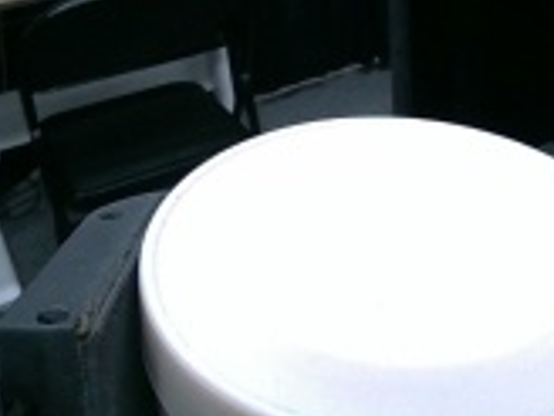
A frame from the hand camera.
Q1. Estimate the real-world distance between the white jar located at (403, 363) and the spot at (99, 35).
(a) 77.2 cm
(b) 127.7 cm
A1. b

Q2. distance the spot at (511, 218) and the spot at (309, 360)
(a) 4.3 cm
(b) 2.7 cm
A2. b

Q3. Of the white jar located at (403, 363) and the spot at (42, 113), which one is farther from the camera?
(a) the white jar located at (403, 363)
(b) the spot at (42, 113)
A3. b

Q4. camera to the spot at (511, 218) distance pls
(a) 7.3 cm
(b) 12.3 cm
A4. a

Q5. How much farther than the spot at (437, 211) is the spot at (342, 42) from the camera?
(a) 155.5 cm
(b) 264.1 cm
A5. b

